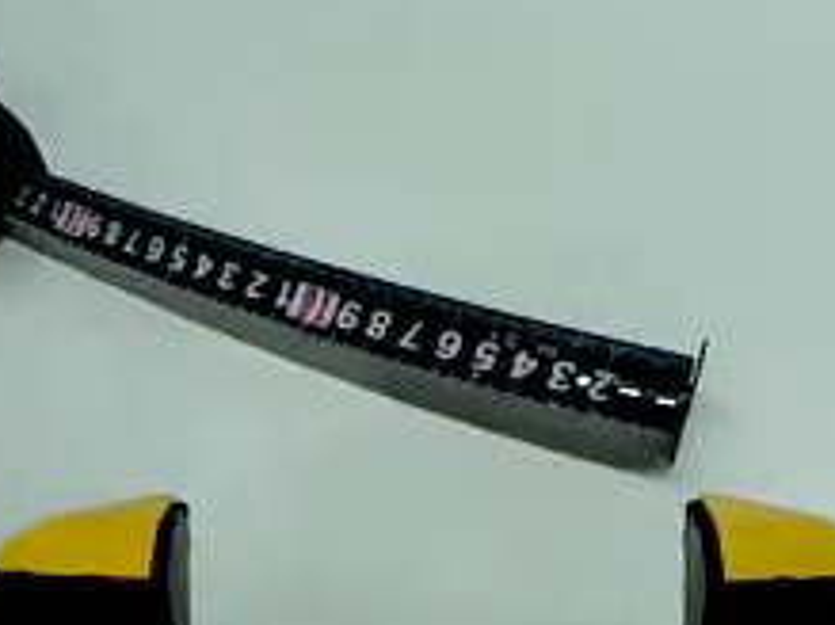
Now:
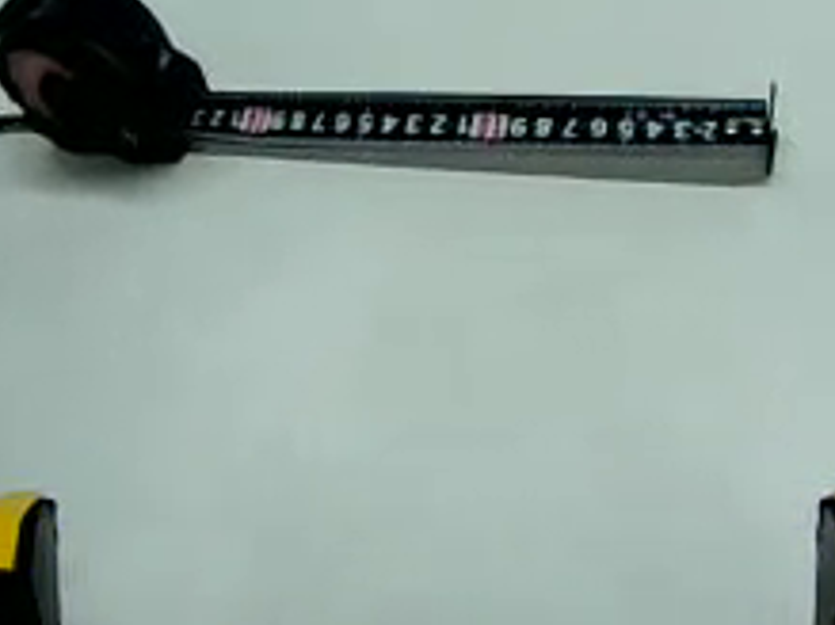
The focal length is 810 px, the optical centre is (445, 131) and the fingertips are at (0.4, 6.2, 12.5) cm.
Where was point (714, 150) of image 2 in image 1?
[596, 420]
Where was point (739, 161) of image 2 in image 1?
[628, 440]
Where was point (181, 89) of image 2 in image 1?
[8, 157]
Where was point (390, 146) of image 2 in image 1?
[195, 299]
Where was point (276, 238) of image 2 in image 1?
[67, 365]
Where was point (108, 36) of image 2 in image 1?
out of view
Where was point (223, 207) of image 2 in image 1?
[24, 312]
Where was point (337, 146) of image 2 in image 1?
[141, 281]
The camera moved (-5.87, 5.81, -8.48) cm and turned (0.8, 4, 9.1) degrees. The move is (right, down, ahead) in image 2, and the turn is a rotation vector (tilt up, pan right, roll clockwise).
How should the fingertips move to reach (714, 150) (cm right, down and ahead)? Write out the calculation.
In image 1: (596, 420)
Lens distortion: noticeable, but triangulation still works here
Corrected for the turn = (596, 420) rotated by (-0.8, -4, -9.1) degrees = (583, 406)
Parallax in y = 406 - 150 = 256 px
Pixels from centre = 406 - 131 = 275 px
Depth = (focal length * move down - pixels from centre * move ahead) / parallax = (810 * 5.81 - 275 * (-8.48)) / 256 = (4706.1 - (-2332)) / 256 = 7038.1 / 256 = 27.5 cm
Right of the camera ~ 9.5 cm
Down from the camera ~ 0.7 cm
Offset = (right, down, depth) - fingertips = (9.5, 0.7, 27.5) - (0.4, 6.2, 12.5) = (9.1, -5.5, 15.0) cm
Between the fingers? no
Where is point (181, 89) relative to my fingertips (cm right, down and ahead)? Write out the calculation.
In image 1: (8, 157)
Lens distortion: too large to triangulate
Depth by eye ~ 32.8 cm
Right of the camera ~ -11.1 cm
Down from the camera ~ -1.8 cm
Offset = (right, down, depth) - fingertips = (-11.1, -1.8, 32.8) - (0.4, 6.2, 12.5) = (-11.5, -8.0, 20.3) cm
Between the fingers? no
